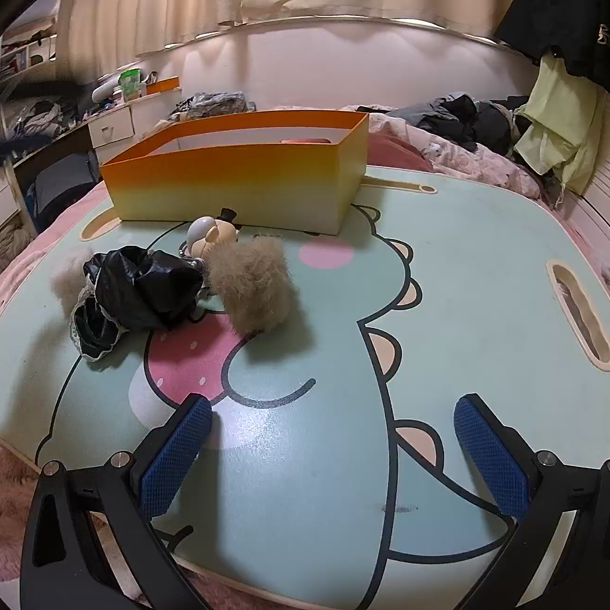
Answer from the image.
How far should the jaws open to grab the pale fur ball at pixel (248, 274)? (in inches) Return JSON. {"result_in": 1.3}
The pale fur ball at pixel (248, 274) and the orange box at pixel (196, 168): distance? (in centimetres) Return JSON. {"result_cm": 11.8}
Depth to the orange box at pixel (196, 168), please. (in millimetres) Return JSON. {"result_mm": 169}
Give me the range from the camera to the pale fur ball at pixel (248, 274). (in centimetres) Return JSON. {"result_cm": 11.7}
